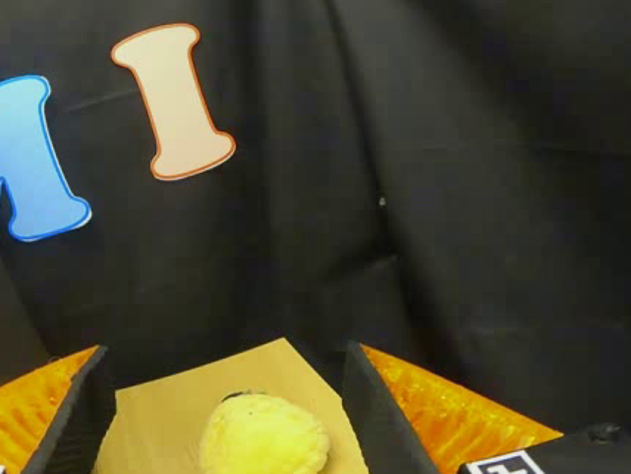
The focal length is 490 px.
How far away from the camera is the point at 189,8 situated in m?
0.743

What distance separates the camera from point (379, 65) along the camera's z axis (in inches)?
30.61

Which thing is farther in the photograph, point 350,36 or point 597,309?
point 350,36

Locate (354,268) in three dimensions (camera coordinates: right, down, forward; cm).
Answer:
(8.2, 7.4, 96.9)

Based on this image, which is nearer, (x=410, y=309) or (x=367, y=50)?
(x=367, y=50)

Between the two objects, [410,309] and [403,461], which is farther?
[410,309]

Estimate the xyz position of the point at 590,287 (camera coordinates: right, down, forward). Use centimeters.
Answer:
(45.2, 11.0, 67.5)

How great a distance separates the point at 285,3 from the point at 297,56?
0.124 metres

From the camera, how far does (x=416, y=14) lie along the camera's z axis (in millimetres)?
697

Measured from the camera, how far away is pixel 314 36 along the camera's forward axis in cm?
81.0

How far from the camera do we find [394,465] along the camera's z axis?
0.335 ft

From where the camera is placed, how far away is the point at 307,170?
0.896 m

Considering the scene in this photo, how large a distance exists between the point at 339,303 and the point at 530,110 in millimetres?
579

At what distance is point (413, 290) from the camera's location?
0.922 m

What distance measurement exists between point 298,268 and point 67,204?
0.477 meters

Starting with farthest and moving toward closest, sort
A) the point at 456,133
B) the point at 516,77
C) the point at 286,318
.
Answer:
the point at 286,318
the point at 456,133
the point at 516,77

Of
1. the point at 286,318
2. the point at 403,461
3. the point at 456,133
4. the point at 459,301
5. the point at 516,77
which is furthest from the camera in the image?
the point at 286,318

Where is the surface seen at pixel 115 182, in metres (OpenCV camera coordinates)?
(-0.344, -0.101, 0.752)

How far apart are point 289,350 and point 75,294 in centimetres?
41.3

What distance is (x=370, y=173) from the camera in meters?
0.889

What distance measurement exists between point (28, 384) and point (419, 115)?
2.517ft

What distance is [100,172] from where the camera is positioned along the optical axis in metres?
0.734

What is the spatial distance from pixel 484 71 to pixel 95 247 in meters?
0.735
